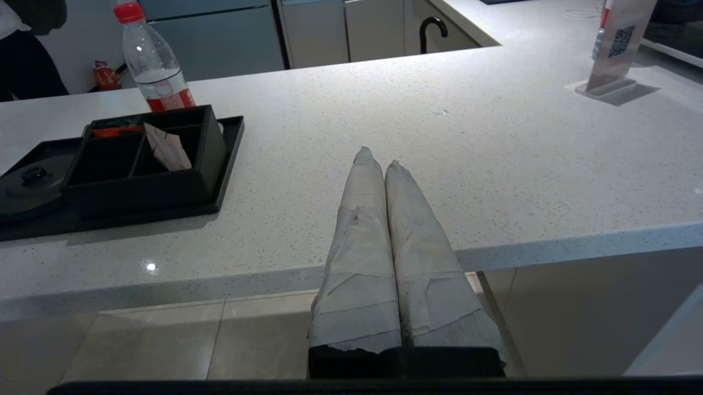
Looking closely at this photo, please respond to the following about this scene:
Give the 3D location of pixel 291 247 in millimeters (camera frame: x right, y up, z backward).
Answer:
(-64, -51, -370)

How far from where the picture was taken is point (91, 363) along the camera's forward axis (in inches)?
46.74

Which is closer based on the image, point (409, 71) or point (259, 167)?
point (259, 167)

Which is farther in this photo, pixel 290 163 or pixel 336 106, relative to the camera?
pixel 336 106

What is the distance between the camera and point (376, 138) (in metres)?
0.514

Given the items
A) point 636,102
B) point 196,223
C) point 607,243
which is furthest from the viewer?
point 636,102

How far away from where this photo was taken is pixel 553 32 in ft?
2.580

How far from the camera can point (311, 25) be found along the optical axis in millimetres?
1722

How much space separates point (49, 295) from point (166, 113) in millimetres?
256

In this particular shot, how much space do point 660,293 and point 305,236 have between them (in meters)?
0.474

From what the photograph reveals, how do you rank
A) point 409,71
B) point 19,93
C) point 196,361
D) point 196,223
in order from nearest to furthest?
point 196,223
point 409,71
point 196,361
point 19,93

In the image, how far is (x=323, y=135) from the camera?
53.6cm

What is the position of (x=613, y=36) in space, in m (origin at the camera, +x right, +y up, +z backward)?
(0.381, 0.238, -0.502)

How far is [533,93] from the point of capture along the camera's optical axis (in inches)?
22.47

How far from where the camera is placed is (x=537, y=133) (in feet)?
1.572

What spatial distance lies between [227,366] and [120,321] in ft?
1.642

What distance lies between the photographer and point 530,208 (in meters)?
0.371

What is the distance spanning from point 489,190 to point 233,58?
1.835 m

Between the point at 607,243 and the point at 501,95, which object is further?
the point at 501,95

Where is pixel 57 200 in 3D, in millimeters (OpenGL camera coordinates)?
(-389, -1, -458)

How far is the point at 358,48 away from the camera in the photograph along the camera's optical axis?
5.926 ft

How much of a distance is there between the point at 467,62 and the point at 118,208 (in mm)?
651

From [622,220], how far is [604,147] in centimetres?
13.8
